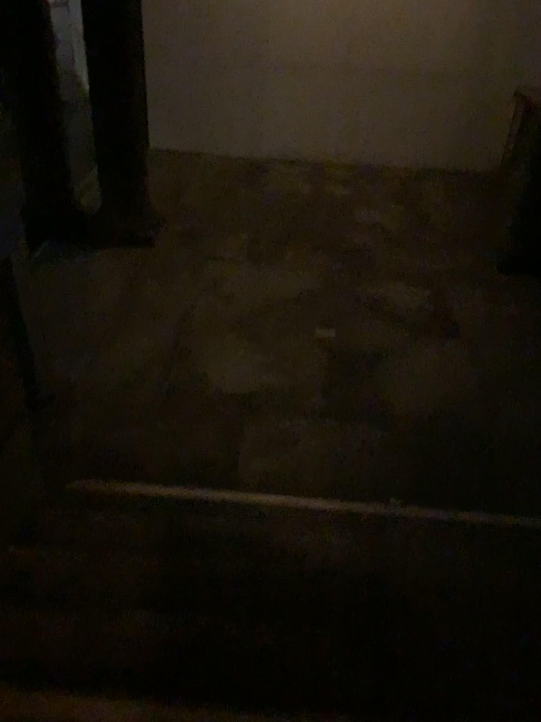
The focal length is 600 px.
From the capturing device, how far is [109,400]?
11.1 ft

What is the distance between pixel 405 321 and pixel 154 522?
259 centimetres

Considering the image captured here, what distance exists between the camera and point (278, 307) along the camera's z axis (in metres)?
4.34

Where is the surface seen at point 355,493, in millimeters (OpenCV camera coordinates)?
(394, 645, 2738)

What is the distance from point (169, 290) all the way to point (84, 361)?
40.1 inches

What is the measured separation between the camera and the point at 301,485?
2.81 m

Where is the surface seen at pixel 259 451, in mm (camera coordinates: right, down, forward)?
(-53, 508, 3086)

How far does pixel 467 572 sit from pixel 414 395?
161 cm

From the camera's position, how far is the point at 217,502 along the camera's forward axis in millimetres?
2477

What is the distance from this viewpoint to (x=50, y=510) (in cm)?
235

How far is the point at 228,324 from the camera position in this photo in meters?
4.11

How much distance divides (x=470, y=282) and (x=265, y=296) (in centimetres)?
170

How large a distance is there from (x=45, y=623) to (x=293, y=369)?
2309 mm

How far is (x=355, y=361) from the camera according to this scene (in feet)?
12.5

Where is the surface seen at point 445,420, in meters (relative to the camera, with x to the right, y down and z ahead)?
(1.00, 0.38, 3.38)

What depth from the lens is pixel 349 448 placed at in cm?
313

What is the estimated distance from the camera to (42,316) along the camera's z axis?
157 inches

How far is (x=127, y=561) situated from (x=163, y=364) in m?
1.84
